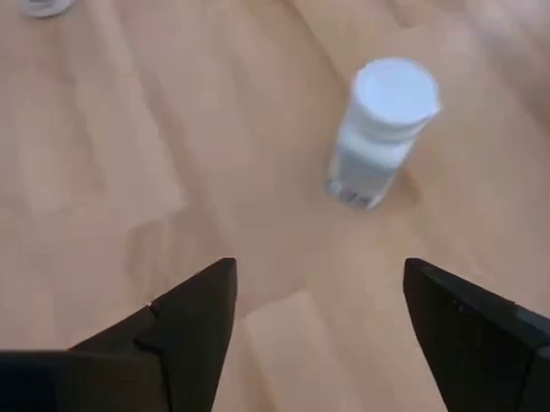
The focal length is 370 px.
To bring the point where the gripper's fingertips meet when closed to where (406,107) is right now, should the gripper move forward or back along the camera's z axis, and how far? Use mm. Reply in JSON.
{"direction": "forward", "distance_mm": 58}

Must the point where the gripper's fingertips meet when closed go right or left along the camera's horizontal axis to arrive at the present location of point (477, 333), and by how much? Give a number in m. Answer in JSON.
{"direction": "right", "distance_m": 0.024}

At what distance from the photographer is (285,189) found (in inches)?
9.56

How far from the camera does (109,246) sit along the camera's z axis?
0.231 meters

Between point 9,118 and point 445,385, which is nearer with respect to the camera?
point 445,385

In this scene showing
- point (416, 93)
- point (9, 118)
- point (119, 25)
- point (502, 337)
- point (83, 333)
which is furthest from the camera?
point (119, 25)

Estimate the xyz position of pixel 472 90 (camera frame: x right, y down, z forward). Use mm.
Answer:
(148, -86, 271)

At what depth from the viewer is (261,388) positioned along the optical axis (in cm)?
19.6

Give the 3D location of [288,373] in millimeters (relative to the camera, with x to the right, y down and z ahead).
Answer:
(7, 90, 198)

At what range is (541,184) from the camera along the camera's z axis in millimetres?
238

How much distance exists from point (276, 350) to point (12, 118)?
0.816 feet

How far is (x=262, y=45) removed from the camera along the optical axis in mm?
295

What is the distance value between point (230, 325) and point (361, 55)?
0.254 m

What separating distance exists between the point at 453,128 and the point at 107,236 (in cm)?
24.3

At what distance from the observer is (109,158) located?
0.257 m

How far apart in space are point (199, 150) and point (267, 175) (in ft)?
0.167

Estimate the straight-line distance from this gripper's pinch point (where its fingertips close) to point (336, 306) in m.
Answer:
0.112

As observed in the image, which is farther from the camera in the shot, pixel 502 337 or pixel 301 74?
pixel 301 74

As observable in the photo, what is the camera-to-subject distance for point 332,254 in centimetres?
22.4

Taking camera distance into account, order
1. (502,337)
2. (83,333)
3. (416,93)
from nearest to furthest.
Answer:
(502,337) → (416,93) → (83,333)

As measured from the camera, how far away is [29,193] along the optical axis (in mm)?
248

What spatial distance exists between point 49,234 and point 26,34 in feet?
0.598

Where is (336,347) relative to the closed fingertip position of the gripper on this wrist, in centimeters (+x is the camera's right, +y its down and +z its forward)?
(1.9, 5.9, 9.4)

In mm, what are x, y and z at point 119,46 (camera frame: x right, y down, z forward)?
(-123, -127, 300)

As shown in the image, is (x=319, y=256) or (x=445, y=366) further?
(x=319, y=256)

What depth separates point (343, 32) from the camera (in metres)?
0.298

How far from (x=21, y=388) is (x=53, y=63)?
32.4 cm
